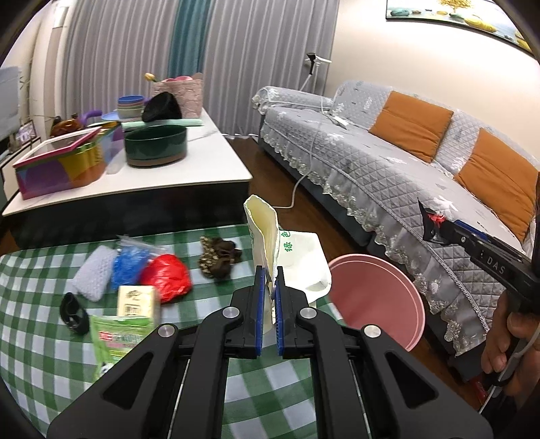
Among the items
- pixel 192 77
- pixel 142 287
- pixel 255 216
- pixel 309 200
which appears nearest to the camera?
pixel 255 216

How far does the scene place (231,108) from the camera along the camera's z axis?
1.937m

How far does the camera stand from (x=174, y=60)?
136.1cm

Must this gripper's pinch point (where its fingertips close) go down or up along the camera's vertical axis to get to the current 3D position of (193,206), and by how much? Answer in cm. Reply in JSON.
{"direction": "up", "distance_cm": 5.9}

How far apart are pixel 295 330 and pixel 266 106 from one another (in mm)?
1717

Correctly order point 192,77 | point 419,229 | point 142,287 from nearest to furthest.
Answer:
point 142,287
point 419,229
point 192,77

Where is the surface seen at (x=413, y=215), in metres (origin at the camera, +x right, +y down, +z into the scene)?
(0.458, -0.016, 0.548)

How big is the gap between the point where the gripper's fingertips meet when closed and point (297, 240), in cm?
8.0

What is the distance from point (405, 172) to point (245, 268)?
2.039ft

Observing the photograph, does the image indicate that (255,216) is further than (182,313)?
No

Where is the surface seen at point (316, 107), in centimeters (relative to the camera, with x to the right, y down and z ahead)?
(41.2, -101.2, 163.8)

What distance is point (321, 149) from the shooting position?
0.957 metres

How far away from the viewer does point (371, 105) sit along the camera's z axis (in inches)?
52.10

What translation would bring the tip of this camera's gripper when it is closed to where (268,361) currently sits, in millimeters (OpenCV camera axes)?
(-1, 133, 75)

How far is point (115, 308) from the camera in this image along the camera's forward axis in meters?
0.211

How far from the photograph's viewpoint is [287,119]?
4.019 ft

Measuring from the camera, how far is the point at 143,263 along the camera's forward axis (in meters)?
0.238

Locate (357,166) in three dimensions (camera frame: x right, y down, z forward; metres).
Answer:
(0.349, -0.213, 0.757)

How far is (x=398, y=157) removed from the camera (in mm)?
759

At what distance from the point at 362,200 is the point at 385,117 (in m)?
0.801

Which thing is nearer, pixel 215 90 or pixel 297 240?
pixel 297 240

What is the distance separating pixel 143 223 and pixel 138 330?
0.203 m

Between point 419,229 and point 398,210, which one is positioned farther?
point 398,210

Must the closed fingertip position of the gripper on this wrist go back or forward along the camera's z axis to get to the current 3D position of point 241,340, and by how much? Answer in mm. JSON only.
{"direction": "back", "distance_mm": 67}

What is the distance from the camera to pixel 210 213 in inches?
14.33

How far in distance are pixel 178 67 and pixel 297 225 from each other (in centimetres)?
182.2

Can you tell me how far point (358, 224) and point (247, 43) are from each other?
202.0 centimetres
